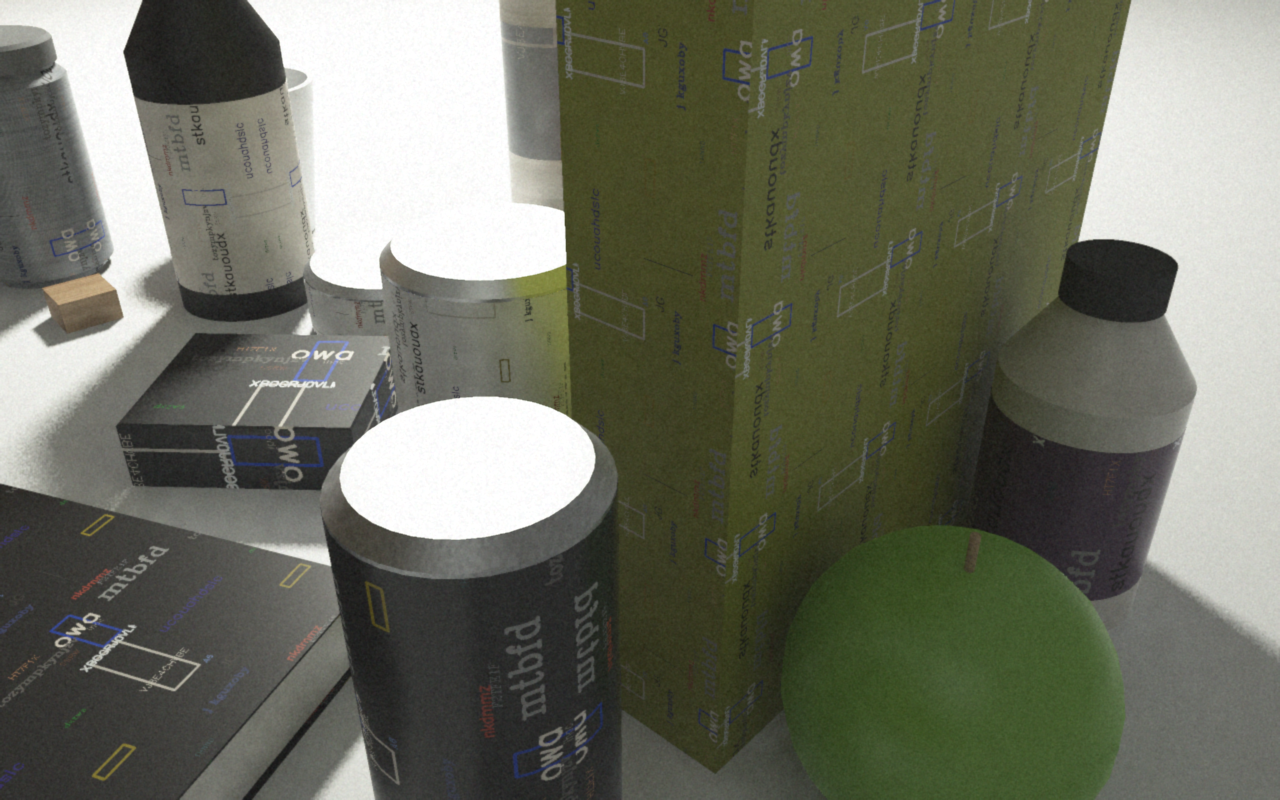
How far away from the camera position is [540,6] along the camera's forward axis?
0.589 m

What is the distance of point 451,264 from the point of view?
11.76 inches

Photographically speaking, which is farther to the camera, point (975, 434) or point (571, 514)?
point (975, 434)

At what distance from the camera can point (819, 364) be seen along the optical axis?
26.2 cm

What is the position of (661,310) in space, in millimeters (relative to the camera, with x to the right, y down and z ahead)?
(5, -20, 242)

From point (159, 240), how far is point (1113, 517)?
1.771 feet

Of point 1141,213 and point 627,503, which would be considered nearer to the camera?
point 627,503

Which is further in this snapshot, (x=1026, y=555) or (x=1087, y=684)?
(x=1026, y=555)

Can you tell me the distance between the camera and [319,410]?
1.351ft

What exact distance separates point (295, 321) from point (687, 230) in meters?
0.363

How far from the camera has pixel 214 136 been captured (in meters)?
0.495

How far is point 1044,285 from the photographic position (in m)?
0.362

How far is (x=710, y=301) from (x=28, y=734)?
0.209m

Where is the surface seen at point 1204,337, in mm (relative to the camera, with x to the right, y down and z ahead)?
(274, -30, 525)

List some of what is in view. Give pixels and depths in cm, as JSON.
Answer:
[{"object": "bottle", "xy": [1088, 423], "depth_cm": 30.8}]

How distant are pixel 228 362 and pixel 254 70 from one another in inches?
5.65

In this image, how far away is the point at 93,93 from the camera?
91.2cm

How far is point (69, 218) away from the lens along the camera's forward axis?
56.5cm
